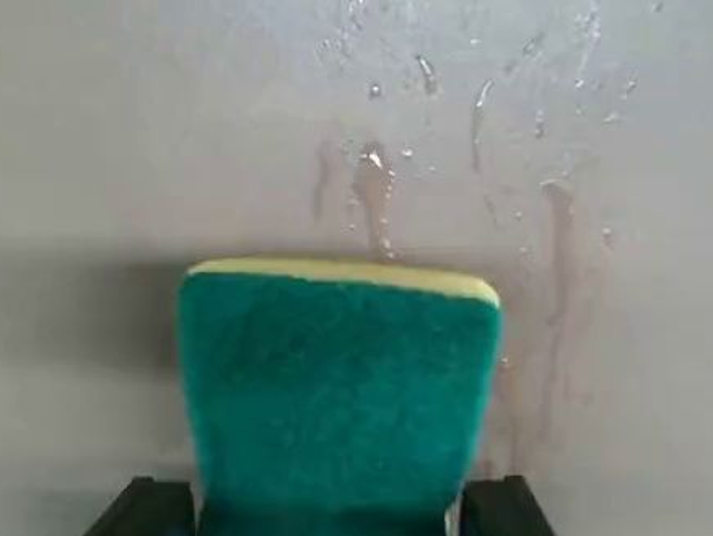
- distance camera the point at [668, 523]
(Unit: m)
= 0.169
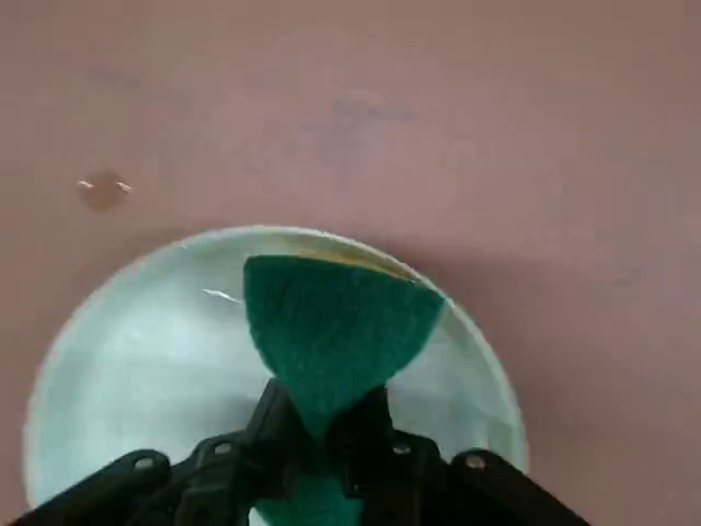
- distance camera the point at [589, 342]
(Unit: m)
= 0.168
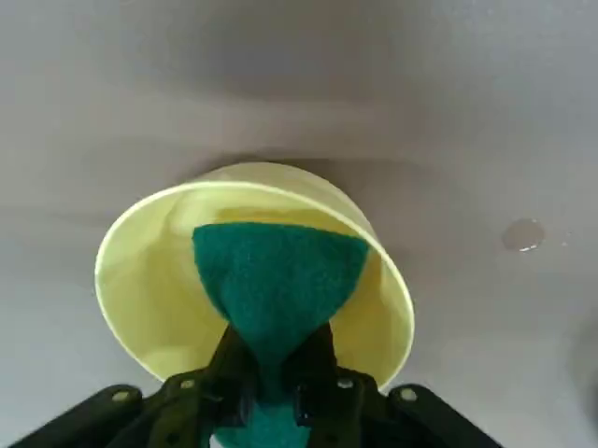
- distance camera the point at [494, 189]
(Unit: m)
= 0.145
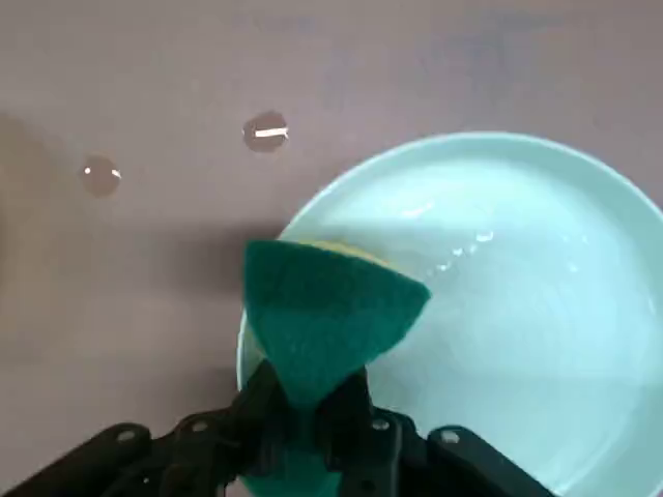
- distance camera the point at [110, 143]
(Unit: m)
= 0.167
